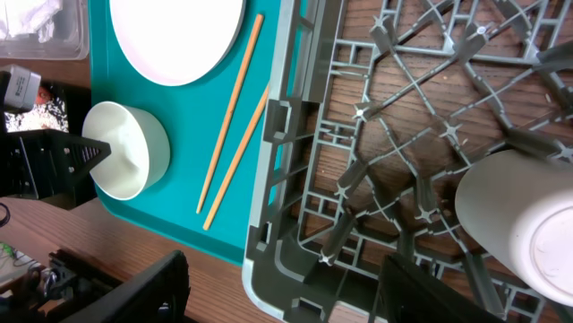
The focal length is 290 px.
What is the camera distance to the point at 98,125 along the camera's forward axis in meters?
0.366

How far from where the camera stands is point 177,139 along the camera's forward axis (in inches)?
14.26

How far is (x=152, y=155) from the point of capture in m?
0.335

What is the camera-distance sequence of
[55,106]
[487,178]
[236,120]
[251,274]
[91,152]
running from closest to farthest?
[487,178] → [251,274] → [236,120] → [91,152] → [55,106]

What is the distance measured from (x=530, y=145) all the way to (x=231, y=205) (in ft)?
0.919

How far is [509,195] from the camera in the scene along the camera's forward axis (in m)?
0.154

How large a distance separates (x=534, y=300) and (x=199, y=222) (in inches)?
13.44

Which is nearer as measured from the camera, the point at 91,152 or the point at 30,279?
the point at 91,152

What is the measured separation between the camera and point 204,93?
0.333 m

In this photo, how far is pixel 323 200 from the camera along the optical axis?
283mm

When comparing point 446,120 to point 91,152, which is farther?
point 91,152

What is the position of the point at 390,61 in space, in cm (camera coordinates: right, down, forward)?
(9.2, -8.5, 25.0)

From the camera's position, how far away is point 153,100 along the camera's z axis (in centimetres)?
36.8

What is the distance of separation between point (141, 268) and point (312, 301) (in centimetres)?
32.2

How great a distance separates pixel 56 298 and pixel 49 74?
0.354 metres

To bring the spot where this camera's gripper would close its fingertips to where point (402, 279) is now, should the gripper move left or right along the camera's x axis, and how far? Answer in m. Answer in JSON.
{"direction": "right", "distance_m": 0.033}

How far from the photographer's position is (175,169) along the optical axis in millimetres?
372

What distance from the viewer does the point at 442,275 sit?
255 millimetres

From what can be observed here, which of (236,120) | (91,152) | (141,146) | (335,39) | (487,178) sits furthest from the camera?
(141,146)

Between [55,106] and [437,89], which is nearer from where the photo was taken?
[437,89]

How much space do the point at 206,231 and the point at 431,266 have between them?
0.838ft

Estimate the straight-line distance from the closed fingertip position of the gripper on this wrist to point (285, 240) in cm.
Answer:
18.2

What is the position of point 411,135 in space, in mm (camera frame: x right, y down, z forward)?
(112, -21, 254)

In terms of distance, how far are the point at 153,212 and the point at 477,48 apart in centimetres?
40.3

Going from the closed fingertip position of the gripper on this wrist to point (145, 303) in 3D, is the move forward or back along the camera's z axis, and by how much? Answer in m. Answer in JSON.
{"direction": "back", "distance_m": 0.028}

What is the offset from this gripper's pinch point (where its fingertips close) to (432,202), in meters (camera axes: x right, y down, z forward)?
(0.097, -0.008, 0.092)

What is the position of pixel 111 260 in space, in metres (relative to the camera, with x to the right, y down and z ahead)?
(-0.282, 0.164, 0.472)
